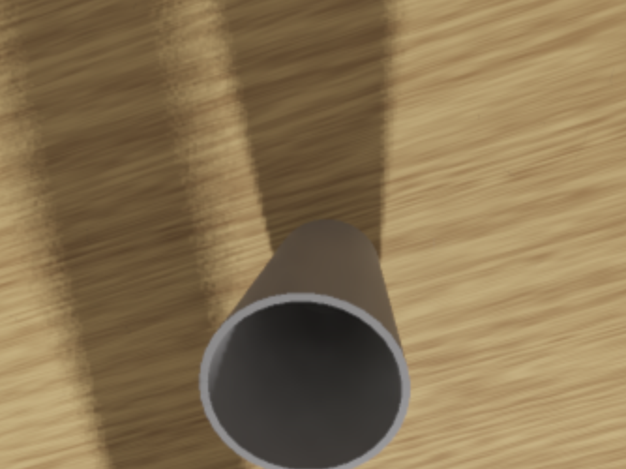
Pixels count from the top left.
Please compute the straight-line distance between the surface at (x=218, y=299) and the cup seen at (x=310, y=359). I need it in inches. 2.7in
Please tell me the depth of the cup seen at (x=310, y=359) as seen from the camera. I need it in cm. 33.3cm
